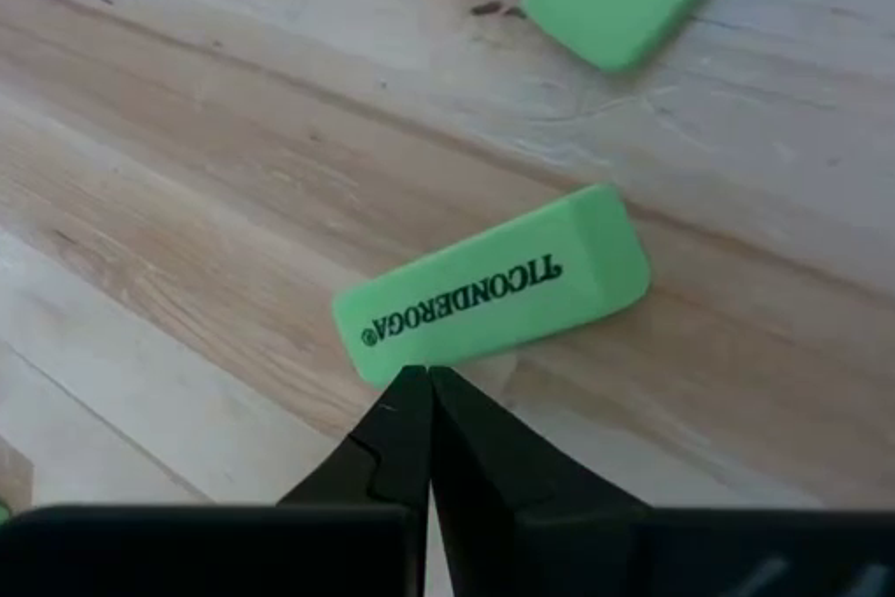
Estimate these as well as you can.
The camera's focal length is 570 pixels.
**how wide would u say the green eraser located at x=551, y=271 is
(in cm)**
About 2.0 cm

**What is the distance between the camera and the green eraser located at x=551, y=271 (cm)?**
About 9.8 cm

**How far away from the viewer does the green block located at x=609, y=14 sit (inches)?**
About 3.4 in

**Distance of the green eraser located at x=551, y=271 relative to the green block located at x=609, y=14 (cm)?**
About 4.1 cm

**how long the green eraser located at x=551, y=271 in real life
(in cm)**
About 5.9 cm

